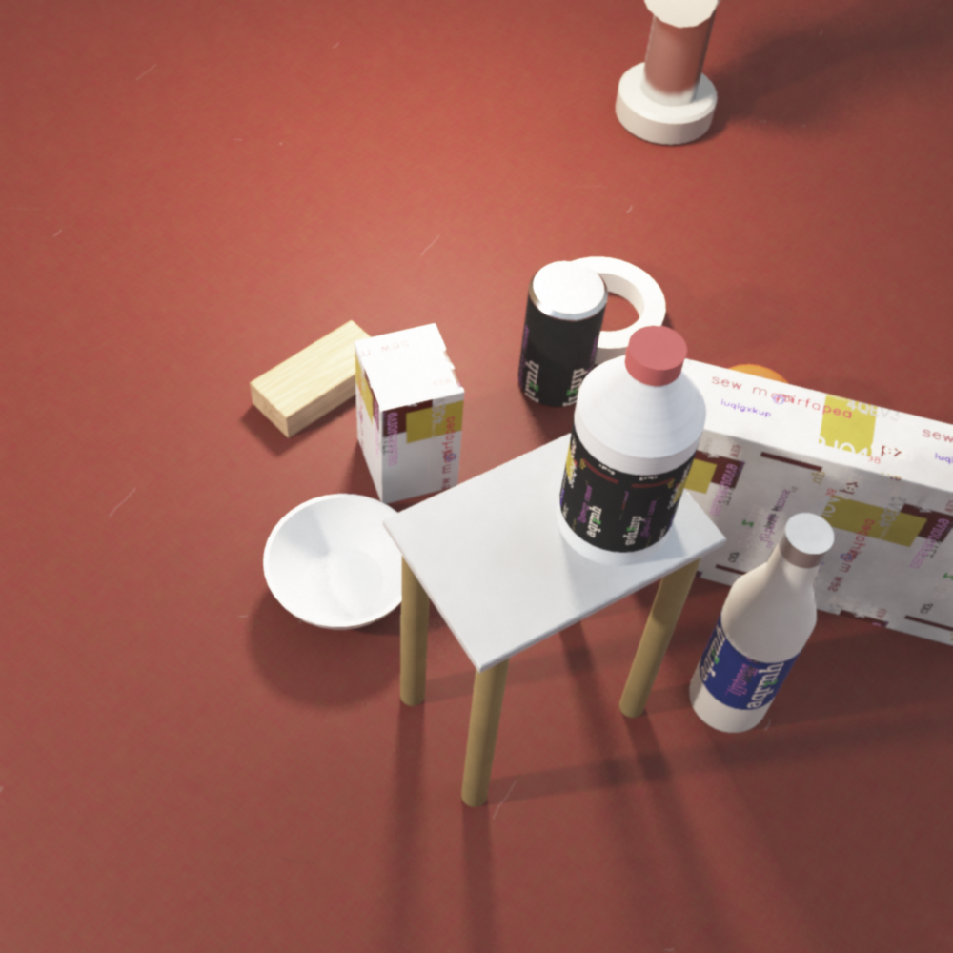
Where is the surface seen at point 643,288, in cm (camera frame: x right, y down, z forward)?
(15.7, -17.6, 117.0)

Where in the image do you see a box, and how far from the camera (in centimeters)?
[409, 413], 95.2 centimeters

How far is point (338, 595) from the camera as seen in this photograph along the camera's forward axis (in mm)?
986

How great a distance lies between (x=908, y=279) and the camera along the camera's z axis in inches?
48.41

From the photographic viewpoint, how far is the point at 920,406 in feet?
3.726

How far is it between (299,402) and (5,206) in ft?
1.323

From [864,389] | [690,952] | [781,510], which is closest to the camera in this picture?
[690,952]

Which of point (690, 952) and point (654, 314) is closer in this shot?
point (690, 952)

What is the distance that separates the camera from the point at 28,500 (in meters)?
1.026

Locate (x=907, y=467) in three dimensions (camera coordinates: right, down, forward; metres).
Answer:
(0.297, -0.006, 0.861)

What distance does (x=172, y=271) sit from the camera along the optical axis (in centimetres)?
118.3

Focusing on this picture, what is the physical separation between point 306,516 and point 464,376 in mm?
218

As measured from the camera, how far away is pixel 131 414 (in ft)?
3.553

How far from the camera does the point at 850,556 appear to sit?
36.94 inches

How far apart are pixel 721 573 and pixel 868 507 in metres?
0.152

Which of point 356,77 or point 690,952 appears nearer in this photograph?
point 690,952

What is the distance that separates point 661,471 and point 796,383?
1.723 feet

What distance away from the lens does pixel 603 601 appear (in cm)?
72.4
